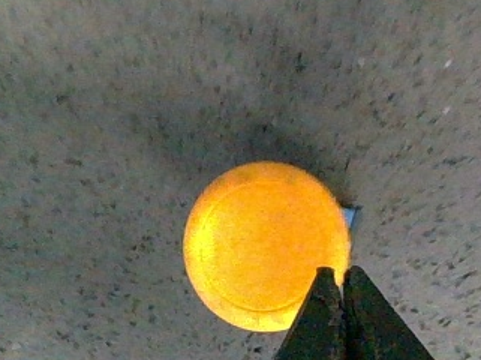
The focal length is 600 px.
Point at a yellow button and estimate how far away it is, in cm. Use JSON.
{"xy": [267, 224], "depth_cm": 12.6}
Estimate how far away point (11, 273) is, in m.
0.210
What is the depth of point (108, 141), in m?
0.209
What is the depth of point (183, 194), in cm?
20.5
